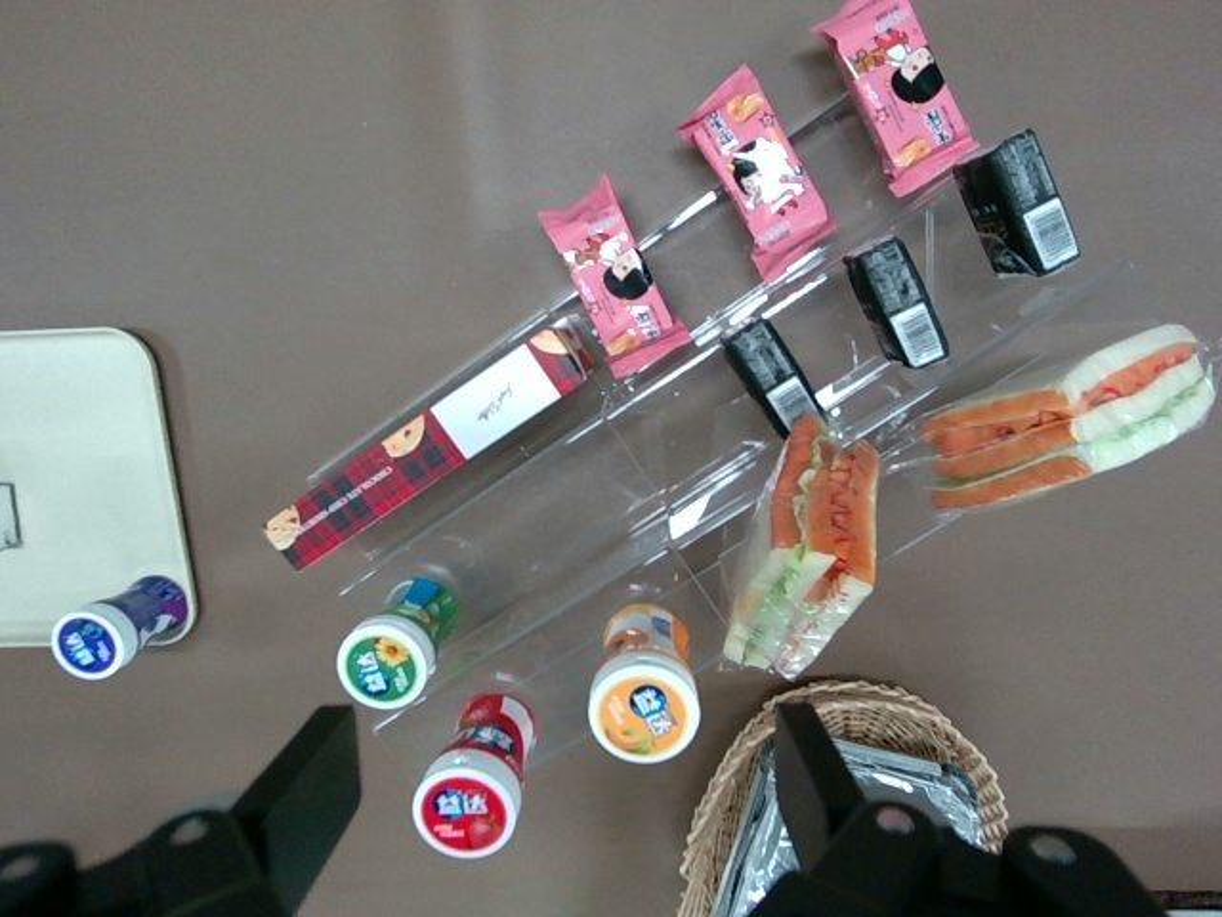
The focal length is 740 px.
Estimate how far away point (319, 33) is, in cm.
52.3
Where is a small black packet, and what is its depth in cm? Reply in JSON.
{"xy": [1007, 186], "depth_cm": 38.5}
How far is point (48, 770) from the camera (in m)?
0.665
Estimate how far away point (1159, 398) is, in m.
0.342
